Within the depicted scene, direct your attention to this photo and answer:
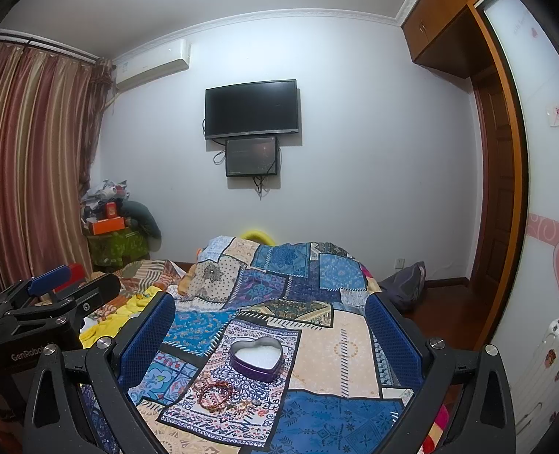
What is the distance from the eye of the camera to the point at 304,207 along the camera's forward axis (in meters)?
1.734

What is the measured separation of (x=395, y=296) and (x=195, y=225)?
169.9 centimetres

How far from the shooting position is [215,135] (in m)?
1.606

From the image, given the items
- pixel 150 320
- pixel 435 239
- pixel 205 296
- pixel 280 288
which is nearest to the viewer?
pixel 150 320

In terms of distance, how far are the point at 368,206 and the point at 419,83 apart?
1.247 meters

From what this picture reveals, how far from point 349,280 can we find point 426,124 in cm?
155.9

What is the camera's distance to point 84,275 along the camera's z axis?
0.998 metres

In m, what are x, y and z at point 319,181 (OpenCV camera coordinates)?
(0.301, -0.343, 1.680)

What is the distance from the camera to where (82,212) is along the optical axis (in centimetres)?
146.1

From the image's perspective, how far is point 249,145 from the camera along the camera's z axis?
159.9 centimetres

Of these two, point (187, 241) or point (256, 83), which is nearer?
point (256, 83)

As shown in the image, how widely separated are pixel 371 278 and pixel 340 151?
105.6 cm

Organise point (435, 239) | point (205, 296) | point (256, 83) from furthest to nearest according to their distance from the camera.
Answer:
point (435, 239), point (256, 83), point (205, 296)

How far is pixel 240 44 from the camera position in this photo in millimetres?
1490

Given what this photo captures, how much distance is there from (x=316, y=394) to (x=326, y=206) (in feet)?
4.961

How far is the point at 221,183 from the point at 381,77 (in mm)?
1623

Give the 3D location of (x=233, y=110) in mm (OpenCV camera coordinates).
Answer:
(-342, -900, 1554)

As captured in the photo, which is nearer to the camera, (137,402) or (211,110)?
(137,402)

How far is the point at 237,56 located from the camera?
151.7 cm

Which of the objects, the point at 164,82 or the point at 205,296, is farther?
the point at 164,82

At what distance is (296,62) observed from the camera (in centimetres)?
149.5

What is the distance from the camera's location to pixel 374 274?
70.69 inches

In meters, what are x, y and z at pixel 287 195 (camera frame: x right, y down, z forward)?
(0.065, -0.237, 1.727)
